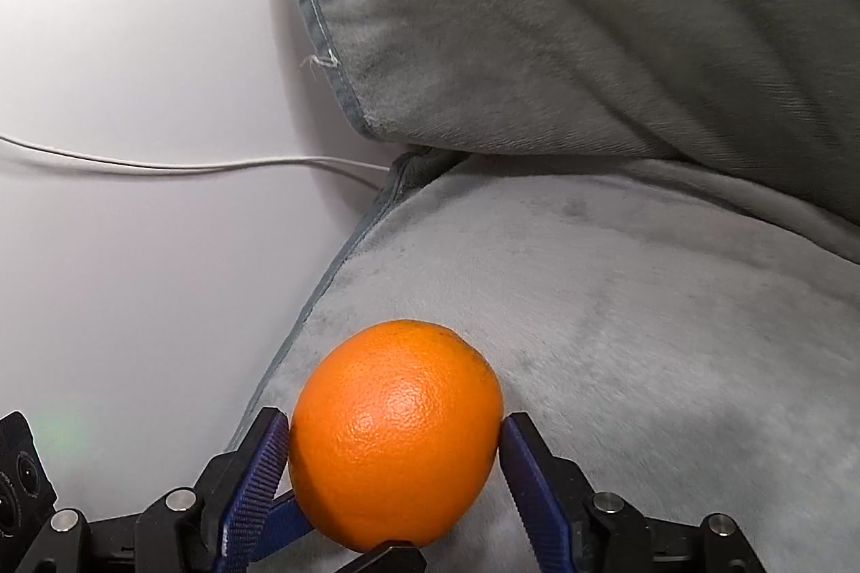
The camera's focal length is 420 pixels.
Look at the orange seen at (395,418): is the grey pillow seen at (683,347) to its left or its right in the photo? Answer: right
Is the width of the orange seen at (395,418) larger than 1 inch? Answer: yep
